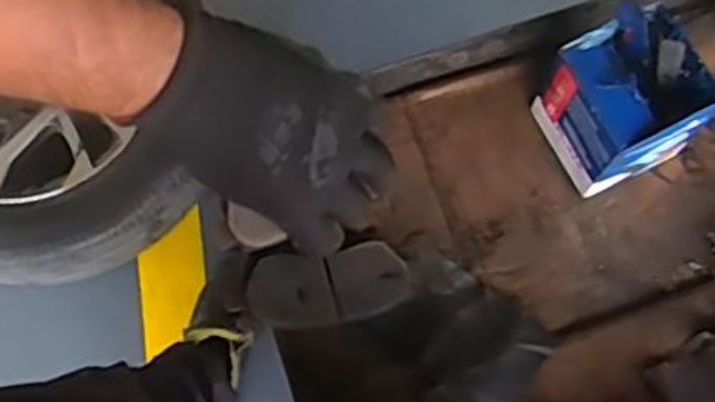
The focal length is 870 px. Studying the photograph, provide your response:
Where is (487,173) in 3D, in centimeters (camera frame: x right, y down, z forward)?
(8.9, -1.9, 59.0)

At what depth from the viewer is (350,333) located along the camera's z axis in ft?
1.794

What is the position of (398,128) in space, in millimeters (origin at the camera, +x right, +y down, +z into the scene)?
(28, -49, 589)

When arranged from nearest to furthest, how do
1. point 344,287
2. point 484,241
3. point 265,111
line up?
1. point 265,111
2. point 344,287
3. point 484,241

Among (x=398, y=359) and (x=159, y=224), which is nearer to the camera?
(x=398, y=359)

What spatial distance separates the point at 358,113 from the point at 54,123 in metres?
0.971

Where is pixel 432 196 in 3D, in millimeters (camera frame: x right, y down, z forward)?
(50, -3, 579)

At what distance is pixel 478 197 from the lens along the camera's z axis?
583 mm

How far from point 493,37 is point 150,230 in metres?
0.858

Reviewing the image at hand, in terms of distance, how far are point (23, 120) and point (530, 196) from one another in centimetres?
96.5

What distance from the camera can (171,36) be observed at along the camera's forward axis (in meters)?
0.389

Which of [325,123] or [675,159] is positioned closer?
[325,123]

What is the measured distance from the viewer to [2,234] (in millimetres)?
1257

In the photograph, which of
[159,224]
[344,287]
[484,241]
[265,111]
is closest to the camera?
[265,111]

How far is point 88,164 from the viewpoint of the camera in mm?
1288

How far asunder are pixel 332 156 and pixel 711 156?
0.307 metres

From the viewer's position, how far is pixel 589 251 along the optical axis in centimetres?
57.5

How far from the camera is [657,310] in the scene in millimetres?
557

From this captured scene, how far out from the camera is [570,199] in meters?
0.586

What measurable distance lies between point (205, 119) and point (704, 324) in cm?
34.7

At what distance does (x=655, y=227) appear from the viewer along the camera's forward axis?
0.586m

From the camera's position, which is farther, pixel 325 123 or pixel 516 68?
pixel 516 68

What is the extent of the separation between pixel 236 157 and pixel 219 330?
86.9cm
